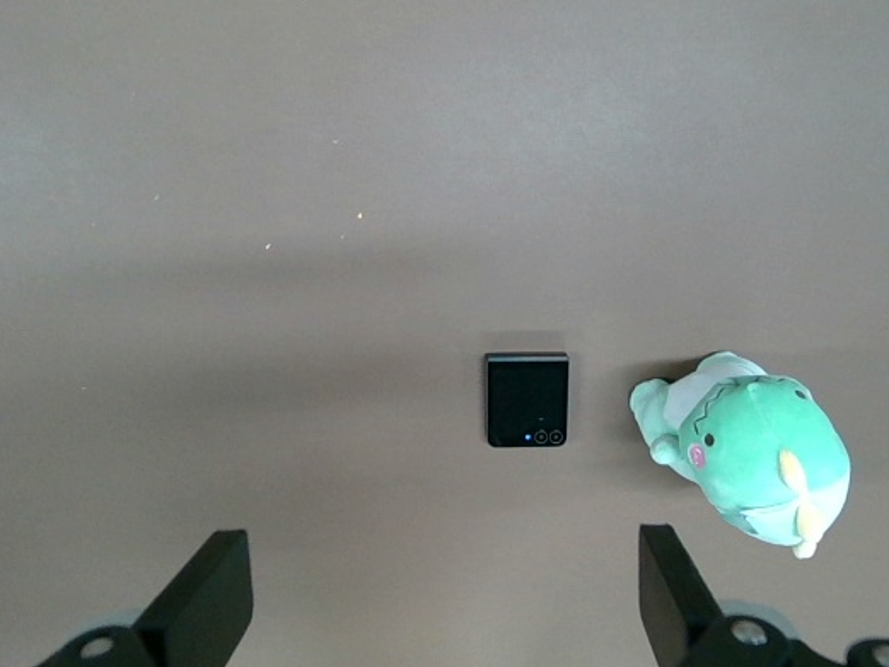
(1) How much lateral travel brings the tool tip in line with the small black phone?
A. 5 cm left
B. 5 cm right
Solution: B
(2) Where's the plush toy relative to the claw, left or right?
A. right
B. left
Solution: A
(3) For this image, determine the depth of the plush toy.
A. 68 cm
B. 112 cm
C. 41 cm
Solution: C
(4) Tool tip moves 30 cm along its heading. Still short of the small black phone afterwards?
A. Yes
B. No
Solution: A
